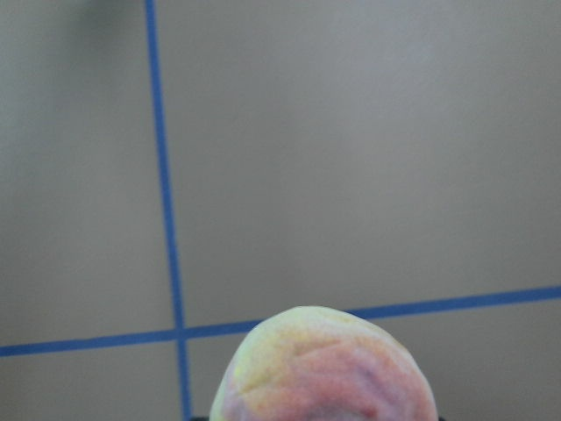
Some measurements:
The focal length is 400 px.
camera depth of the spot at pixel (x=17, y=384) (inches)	15
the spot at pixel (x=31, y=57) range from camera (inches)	16
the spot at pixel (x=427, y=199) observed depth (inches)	14
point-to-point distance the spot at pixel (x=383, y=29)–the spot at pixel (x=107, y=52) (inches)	11
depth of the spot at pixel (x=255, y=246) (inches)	14
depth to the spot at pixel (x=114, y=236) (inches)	15
